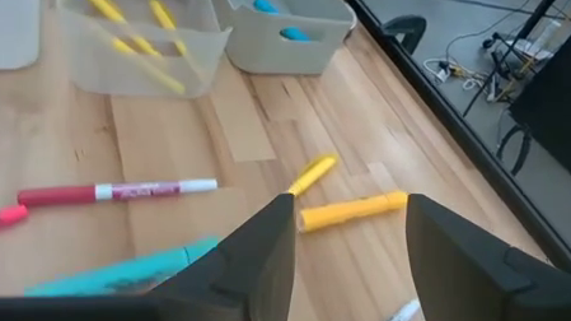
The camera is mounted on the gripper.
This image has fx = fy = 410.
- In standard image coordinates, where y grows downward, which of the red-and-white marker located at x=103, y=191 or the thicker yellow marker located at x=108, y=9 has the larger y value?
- The red-and-white marker.
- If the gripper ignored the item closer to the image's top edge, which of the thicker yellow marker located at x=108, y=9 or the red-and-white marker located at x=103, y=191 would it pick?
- The red-and-white marker.
